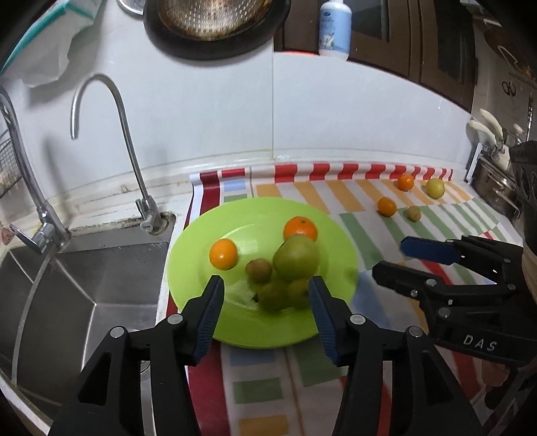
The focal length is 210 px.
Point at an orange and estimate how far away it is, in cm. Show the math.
Location: (222, 253)
Edge pixels: (223, 238), (223, 270)
Size in pixels = 270 - 238 = 32 px
Actual size ≈ 3.5 cm
Distance from the camera = focal length · actual size / size in pixels = 210 · 3.5 / 32 = 23.0 cm
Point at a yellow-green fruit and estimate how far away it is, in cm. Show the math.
Location: (297, 259)
Edge pixels: (283, 278), (312, 240)
Size in pixels = √((312 - 283)² + (278 - 240)²) = 48 px
Actual size ≈ 4.8 cm
Distance from the camera = focal length · actual size / size in pixels = 210 · 4.8 / 48 = 21.0 cm
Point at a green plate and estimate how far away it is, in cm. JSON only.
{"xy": [254, 223], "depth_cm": 29.0}
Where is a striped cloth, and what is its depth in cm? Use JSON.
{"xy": [282, 391], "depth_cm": 13.4}
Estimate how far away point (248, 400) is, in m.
0.127
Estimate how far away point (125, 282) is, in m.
0.242
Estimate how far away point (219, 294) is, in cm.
10.6
